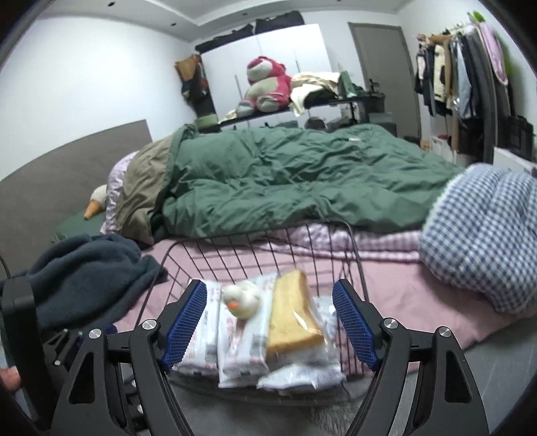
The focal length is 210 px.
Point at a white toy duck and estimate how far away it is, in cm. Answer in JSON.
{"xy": [243, 298], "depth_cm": 21.3}
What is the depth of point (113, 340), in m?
0.061
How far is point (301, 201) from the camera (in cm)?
48.8
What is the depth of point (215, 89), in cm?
220.1
